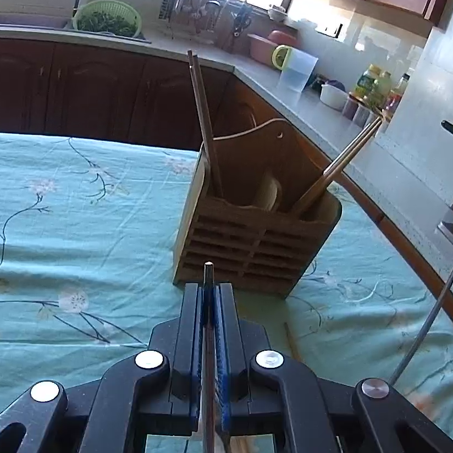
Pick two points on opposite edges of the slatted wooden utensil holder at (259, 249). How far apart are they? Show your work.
True span: about 20.2 cm
Edge pixels: (250, 290), (271, 120)
Apparent span = sqrt((271 - 250)^2 + (290 - 120)^2) = 171 px
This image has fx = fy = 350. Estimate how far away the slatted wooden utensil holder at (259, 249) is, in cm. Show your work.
Depth = focal length * true span / apparent span = 350 * 20.2 / 171 = 41.3 cm
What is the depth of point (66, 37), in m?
1.151
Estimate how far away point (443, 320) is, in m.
0.448
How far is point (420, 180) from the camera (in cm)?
92.2
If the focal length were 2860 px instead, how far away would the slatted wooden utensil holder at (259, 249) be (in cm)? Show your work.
Depth = focal length * true span / apparent span = 2860 * 20.2 / 171 = 337.8 cm
